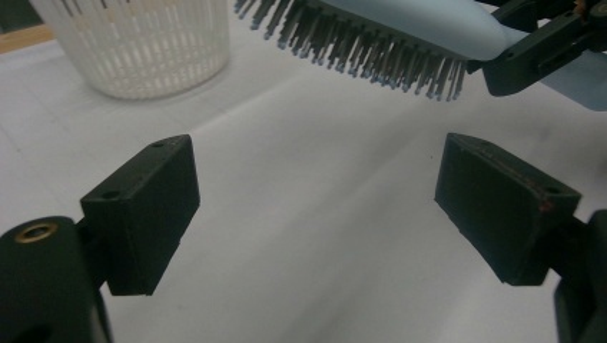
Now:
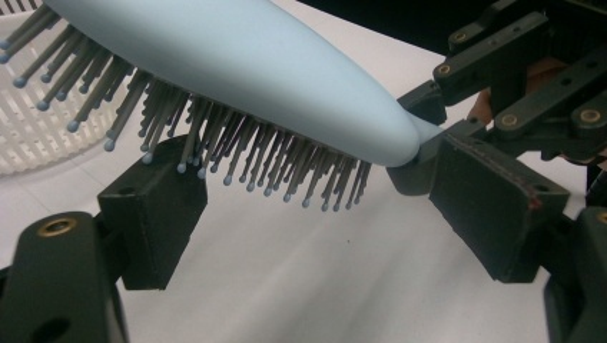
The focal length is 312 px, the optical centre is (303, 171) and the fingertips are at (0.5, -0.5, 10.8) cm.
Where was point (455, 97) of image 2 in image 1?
[547, 9]
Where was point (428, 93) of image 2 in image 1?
[522, 2]
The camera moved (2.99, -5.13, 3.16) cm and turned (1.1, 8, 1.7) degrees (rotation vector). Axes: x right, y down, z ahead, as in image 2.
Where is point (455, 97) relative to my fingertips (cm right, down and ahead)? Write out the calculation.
Same point in image 1: (547, 9)
Lens distortion: small
Without the rotation = (547, 9) rotated by (-1.1, -8, -1.7) degrees = (477, 25)
Disparity in y = 25 - 97 = -72 px
Pixels from centre = 25 - 171 = -146 px
Depth = (focal length * move down - pixels from centre * move ahead) / disparity = (312 * (-5.13) - (-146) * 3.16) / (-72) = (-1600.56 - (-461.36)) / (-72) = -1139.2 / (-72) = 15.8 cm
Right of the camera = (x - centre x) * depth / focal length = (455 - 303) * 15.8 / 312 = 7.7 cm
Down from the camera = (y - centre y) * depth / focal length = (97 - 171) * 15.8 / 312 = -3.7 cm
Offset = (right, down, depth) - fingertips = (7.7, -3.7, 15.8) - (0.5, -0.5, 10.8) = (7.2, -3.2, 5.0) cm
Would closing now pinch that exact spot? no
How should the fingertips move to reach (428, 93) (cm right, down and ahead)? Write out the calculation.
Same point in image 1: (522, 2)
Lens distortion: small
Without the rotation = (522, 2) rotated by (-1.1, -8, -1.7) degrees = (456, 17)
Disparity in y = 17 - 93 = -76 px
Pixels from centre = 17 - 171 = -154 px
Depth = (focal length * move down - pixels from centre * move ahead) / disparity = (312 * (-5.13) - (-154) * 3.16) / (-76) = (-1600.56 - (-486.64)) / (-76) = -1113.92 / (-76) = 14.7 cm
Right of the camera = (x - centre x) * depth / focal length = (428 - 303) * 14.7 / 312 = 5.9 cm
Down from the camera = (y - centre y) * depth / focal length = (93 - 171) * 14.7 / 312 = -3.7 cm
Offset = (right, down, depth) - fingertips = (5.9, -3.7, 14.7) - (0.5, -0.5, 10.8) = (5.4, -3.2, 3.9) cm
Would closing now pinch that exact spot? no
